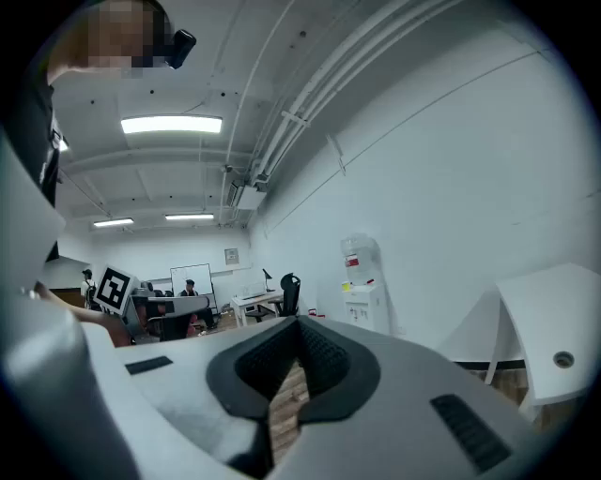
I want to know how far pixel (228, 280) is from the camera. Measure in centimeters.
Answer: About 417.3 centimeters.
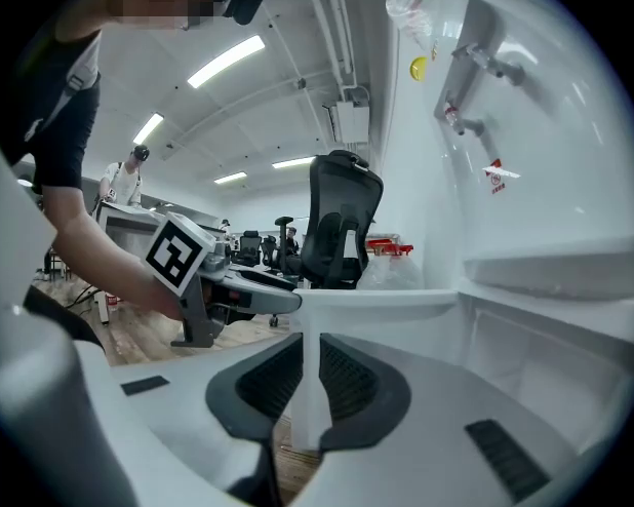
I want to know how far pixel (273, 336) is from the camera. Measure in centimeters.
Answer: About 80.3 centimeters.
